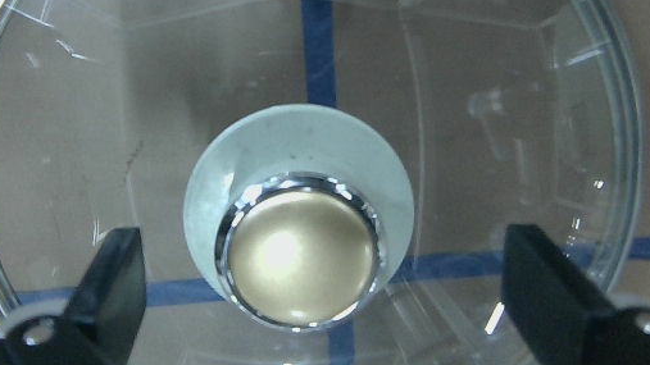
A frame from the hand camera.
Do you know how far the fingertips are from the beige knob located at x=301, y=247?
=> 0.014 metres
